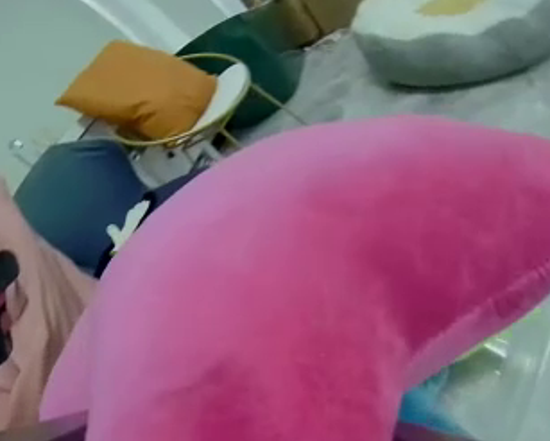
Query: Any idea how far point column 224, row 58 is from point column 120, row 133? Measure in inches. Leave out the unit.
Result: 20.0
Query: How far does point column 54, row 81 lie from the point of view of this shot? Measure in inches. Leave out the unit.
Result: 50.7
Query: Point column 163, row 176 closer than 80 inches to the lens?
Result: yes
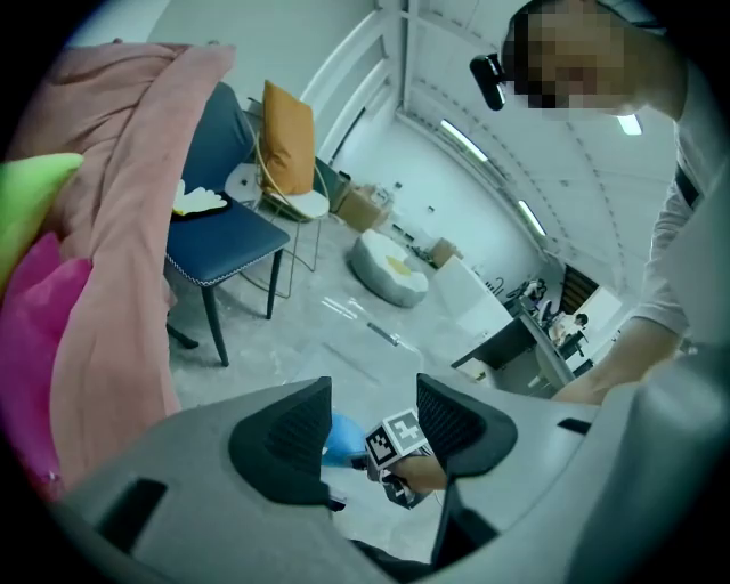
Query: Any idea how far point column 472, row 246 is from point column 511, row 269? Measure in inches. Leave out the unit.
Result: 64.1
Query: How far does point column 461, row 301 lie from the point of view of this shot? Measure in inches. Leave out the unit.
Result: 87.3
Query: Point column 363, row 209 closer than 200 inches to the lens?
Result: yes
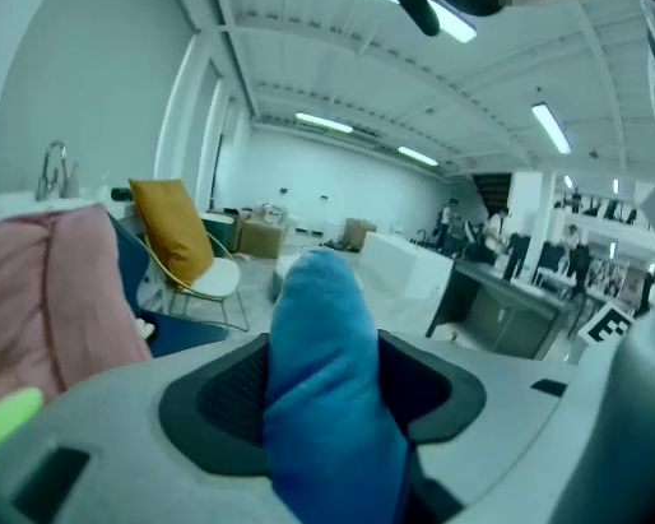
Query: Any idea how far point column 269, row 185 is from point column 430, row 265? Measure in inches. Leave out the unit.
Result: 156.0
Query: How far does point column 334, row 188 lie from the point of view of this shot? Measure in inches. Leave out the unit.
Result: 188.7
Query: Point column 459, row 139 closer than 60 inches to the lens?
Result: no
